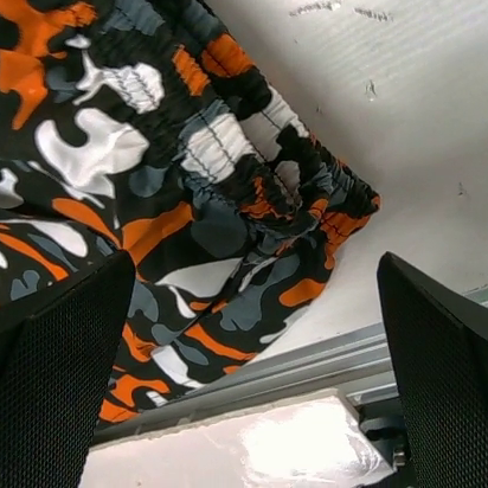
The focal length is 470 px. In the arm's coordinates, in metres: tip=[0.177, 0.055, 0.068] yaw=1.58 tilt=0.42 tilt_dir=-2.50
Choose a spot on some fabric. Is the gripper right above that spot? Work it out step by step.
Fabric: at (32, 117)
Where the gripper would land: (267, 235)
Error right in the picture ≈ -0.083 m
Error up in the picture ≈ 0.037 m
Picture right, in the arm's axes = (cos(yaw), sin(yaw)) = (cos(1.58), sin(1.58)) = (-0.009, 1.000)
Picture up, in the arm's axes = (-sin(yaw), cos(yaw)) = (-1.000, -0.009)
Move = error right × picture right + error up × picture up = -0.083 × (-0.009, 1.000) + 0.037 × (-1.000, -0.009) = (-0.036, -0.083) m
Goal = tip + move = (0.177, 0.055) + (-0.036, -0.083) = (0.141, -0.028) m
Length of the move = √((-0.036)² + (-0.083)²) = 0.090 m
Lined up (within 0.02 m)? 0.090 ≥ 0.02, so no
